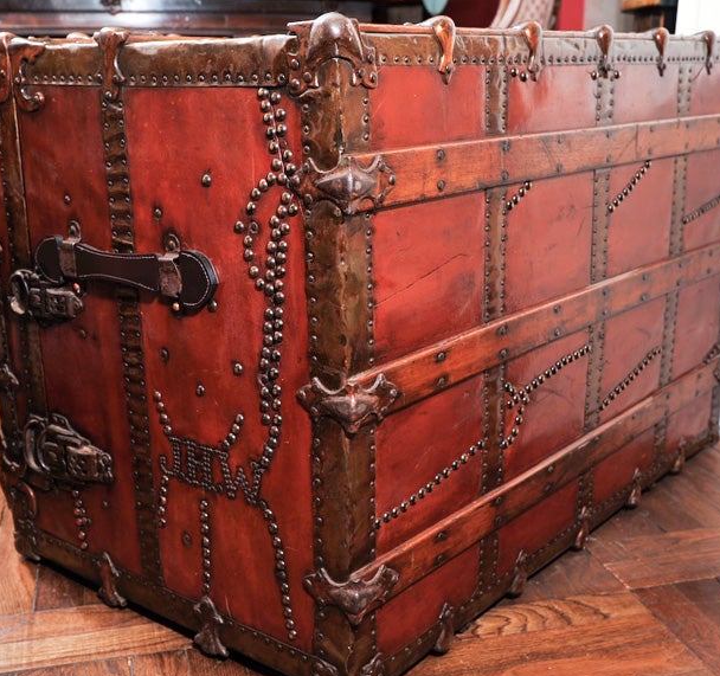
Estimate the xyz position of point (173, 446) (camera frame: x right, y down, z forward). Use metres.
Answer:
(-0.28, 0.16, 1.51)

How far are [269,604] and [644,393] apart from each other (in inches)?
38.4

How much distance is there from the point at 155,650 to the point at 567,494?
77cm

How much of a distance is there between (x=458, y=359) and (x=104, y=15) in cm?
237

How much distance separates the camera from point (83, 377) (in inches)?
63.5

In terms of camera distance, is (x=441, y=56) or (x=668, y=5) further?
(x=668, y=5)

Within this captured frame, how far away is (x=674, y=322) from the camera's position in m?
2.12

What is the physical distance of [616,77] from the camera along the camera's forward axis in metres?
1.75

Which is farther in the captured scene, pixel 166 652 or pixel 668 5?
pixel 668 5

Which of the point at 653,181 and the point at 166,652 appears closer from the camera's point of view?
the point at 166,652

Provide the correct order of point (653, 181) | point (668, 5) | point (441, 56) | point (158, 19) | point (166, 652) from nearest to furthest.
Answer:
point (441, 56) < point (166, 652) < point (653, 181) < point (668, 5) < point (158, 19)

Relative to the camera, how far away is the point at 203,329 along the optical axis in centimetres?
141

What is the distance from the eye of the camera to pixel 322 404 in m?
1.29

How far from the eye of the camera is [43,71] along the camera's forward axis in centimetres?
150

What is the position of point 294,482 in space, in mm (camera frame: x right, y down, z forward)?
(-89, 195, 1379)

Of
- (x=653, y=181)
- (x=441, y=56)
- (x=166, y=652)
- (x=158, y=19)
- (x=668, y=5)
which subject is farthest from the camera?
(x=158, y=19)

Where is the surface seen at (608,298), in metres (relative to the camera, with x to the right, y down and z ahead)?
(0.44, -0.07, 1.84)

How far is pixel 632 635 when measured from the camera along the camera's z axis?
165 cm

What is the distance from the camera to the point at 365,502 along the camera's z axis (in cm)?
135

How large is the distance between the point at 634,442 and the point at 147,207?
44.3 inches

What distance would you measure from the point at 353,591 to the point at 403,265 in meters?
0.43

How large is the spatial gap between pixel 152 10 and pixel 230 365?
7.45 feet

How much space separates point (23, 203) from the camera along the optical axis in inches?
62.7
